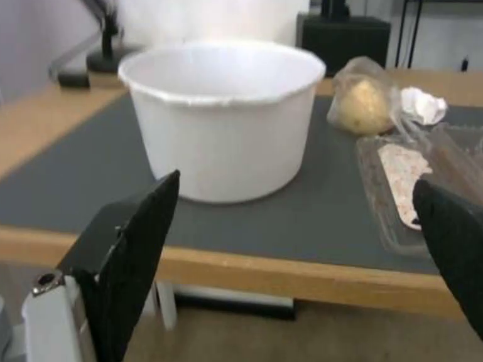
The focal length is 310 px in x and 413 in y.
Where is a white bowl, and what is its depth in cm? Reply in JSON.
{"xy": [222, 106], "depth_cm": 25.6}
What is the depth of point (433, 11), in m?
3.026
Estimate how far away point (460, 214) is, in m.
0.097
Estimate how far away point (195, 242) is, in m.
0.274
